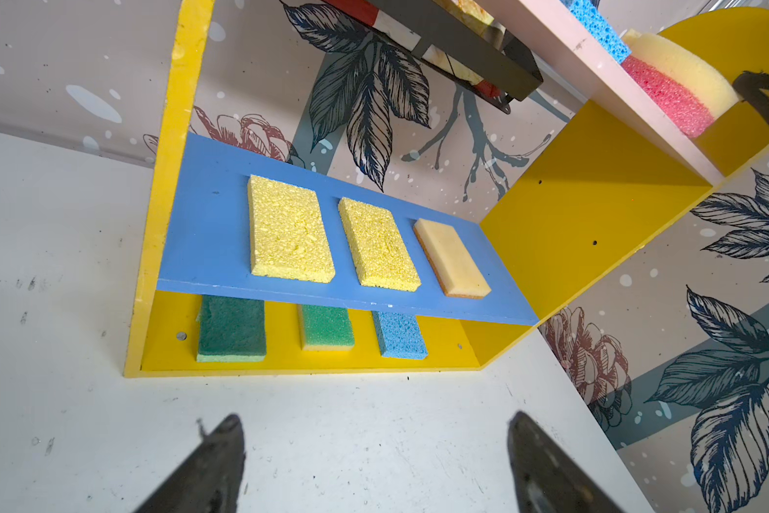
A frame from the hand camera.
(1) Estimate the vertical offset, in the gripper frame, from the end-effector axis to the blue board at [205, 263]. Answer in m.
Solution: Down 0.051 metres.
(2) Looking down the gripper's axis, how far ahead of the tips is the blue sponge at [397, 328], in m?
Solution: 0.330 metres.
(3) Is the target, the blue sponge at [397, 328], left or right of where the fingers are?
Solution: Right.
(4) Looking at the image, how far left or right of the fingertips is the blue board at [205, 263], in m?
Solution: Left 0.139 metres.
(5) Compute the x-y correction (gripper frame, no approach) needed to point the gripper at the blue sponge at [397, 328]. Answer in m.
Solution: Right 0.036 metres and down 0.253 metres.
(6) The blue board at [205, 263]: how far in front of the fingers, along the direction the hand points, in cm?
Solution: 17.2 centimetres.
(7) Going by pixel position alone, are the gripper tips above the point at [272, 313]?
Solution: No.
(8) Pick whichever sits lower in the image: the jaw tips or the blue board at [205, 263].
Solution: The jaw tips.
